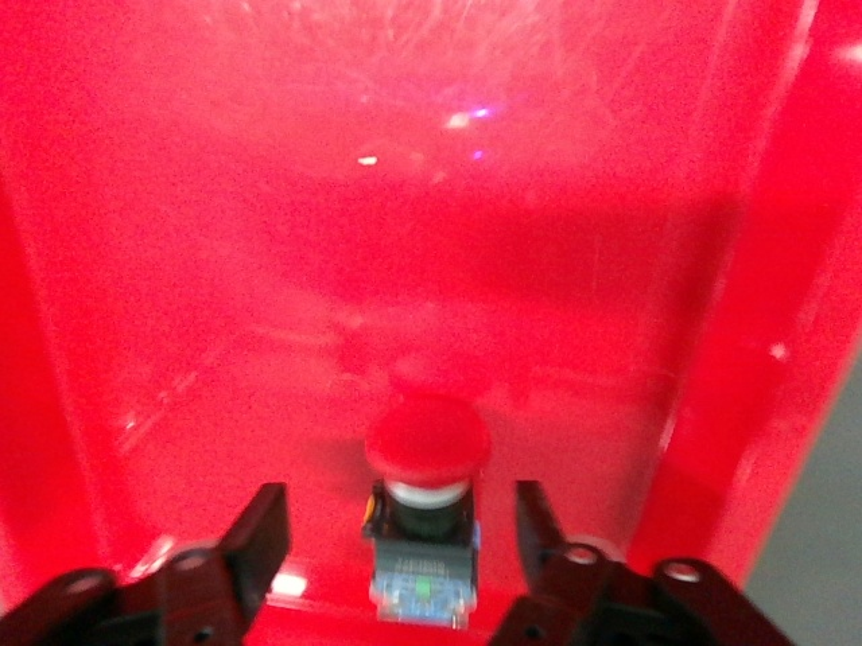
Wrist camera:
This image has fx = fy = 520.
> What left/right and up/down correction puts the red-capped button at (433, 440) dead ahead of the jaws? No need to be exact. Use a full sentence.
The in-plane displacement between the gripper axis and the red-capped button at (433, 440) amounts to 10 mm to the right and 28 mm up.
